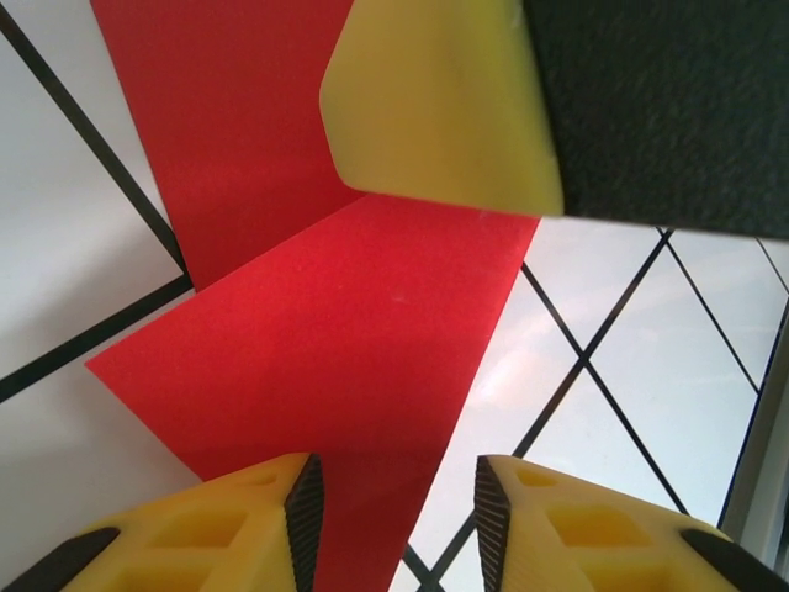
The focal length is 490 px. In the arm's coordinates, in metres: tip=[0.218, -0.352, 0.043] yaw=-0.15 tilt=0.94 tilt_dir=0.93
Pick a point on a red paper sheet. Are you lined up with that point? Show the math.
Red paper sheet: at (338, 348)
Where the gripper would land if it went straight down: (362, 475)
Gap right in the image ≈ -0.011 m
Gap up in the image ≈ 0.025 m
Image right, in the arm's axes = (cos(yaw), sin(yaw)) = (cos(-0.15), sin(-0.15)) = (0.989, -0.149)
Image up, in the arm's axes = (-sin(yaw), cos(yaw)) = (0.149, 0.989)
Move = gap right × image right + gap up × image up = -0.011 × (0.989, -0.149) + 0.025 × (0.149, 0.989) = (-0.007, 0.026) m
Goal = tip + move = (0.218, -0.352) + (-0.007, 0.026) = (0.211, -0.326) m
Distance to move = √((-0.007)² + 0.026²) = 0.027 m
Lined up (within 0.02 m)? 0.027 ≥ 0.02, so no
